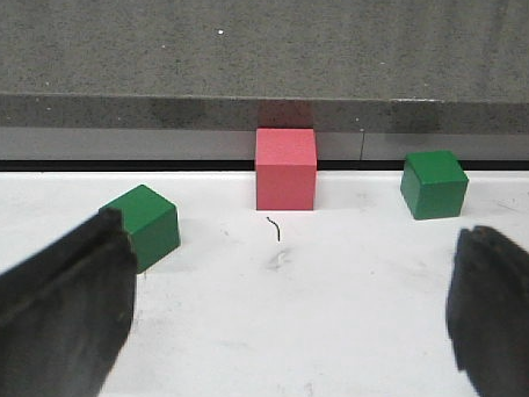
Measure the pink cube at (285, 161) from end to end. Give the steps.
Physical size ≈ 8.1 cm
Edges: (285, 129), (285, 209)
Size in the image = 209 - 129 = 80 px
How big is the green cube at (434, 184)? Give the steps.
Physical size ≈ 6.7 cm
Edges: (434, 151), (434, 217)
Size in the image = 217 - 151 = 66 px
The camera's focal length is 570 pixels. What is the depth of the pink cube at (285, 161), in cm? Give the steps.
Distance = focal length × physical size / size in the image = 570 × 8.1 / 80 = 57.7 cm
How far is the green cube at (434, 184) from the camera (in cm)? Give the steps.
Distance = focal length × physical size / size in the image = 570 × 6.7 / 66 = 57.9 cm
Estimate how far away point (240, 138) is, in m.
0.610
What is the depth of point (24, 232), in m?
0.538
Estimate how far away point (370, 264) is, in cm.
52.4
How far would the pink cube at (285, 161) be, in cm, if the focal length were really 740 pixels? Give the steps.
Distance = focal length × physical size / size in the image = 740 × 8.1 / 80 = 74.9 cm
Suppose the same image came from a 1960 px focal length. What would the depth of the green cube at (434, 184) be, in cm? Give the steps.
Distance = focal length × physical size / size in the image = 1960 × 6.7 / 66 = 199.0 cm
